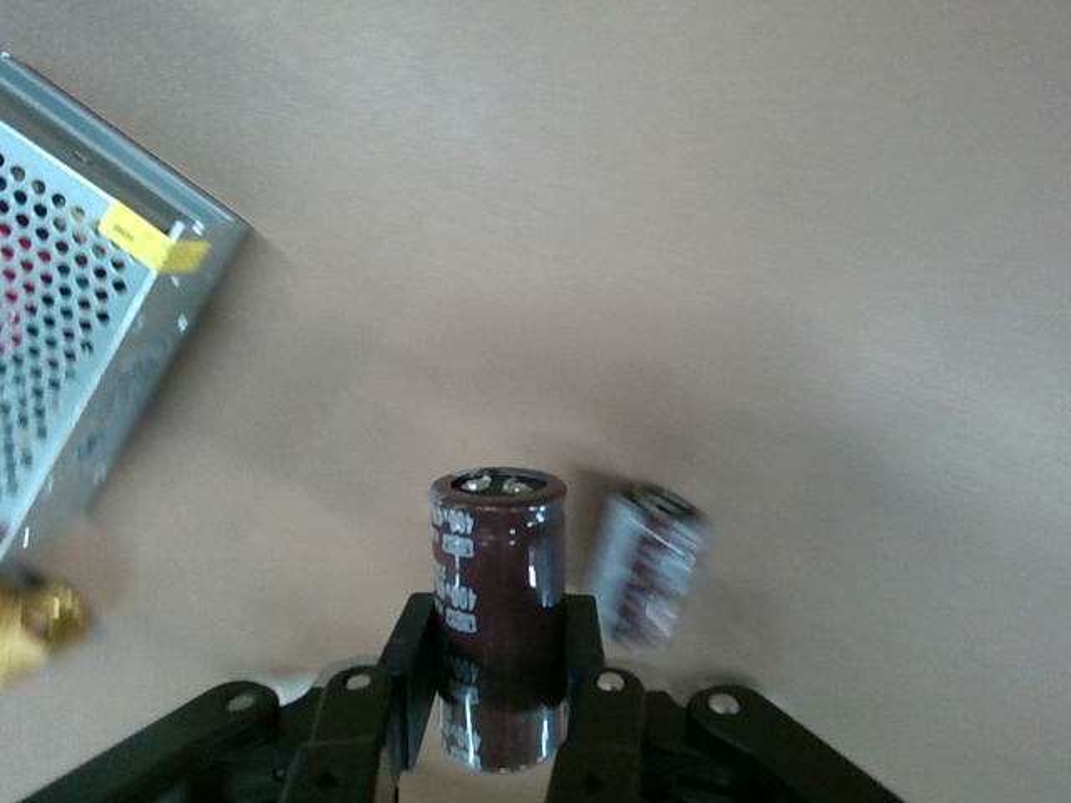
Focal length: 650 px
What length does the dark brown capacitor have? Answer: 0.066m
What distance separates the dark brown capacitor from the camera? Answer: 0.134m
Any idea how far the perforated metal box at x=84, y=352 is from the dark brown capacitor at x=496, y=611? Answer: 0.146m
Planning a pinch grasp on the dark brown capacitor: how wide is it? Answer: 0.027m
